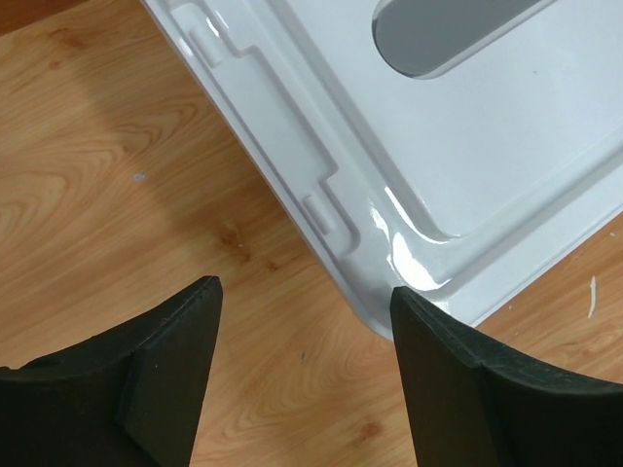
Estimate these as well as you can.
### how far away is the point at column 327, row 300 from the point at column 49, row 321
(in centimetres) Round it.
19

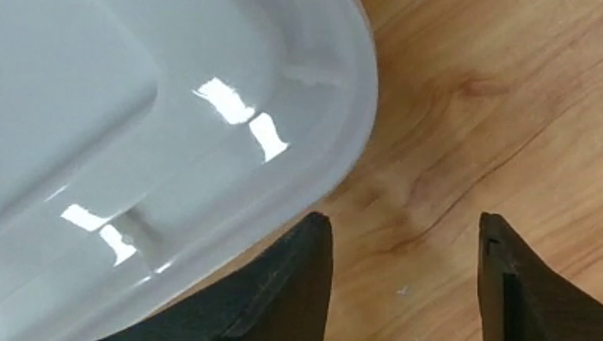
### how far away is the point at column 33, row 214 from the point at column 369, row 172
(in centimetres) Round it.
8

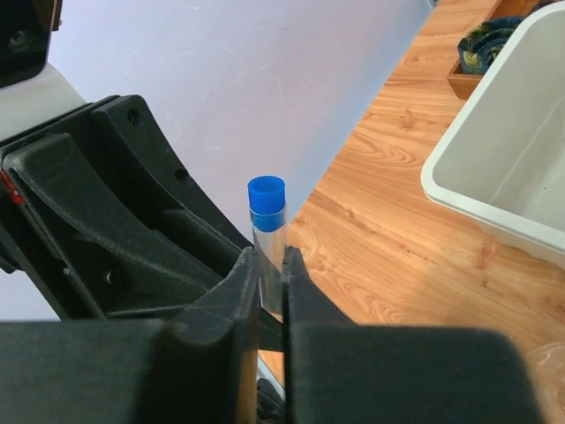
### how far away is the point at column 361, row 230 from the point at column 355, row 41
(in centimetres) Round it.
36

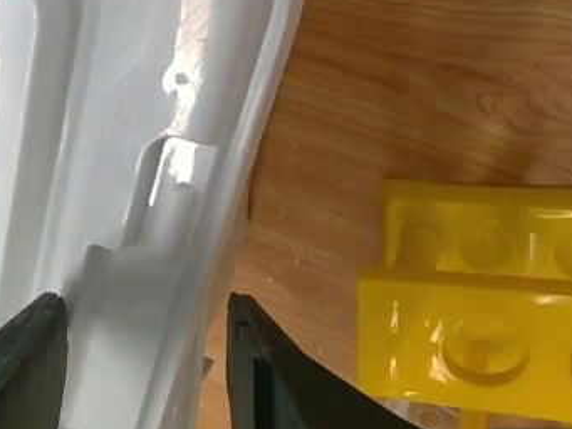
### how far away is the point at column 341, row 418 from the point at column 351, row 352
(in centimetres) Round it.
24

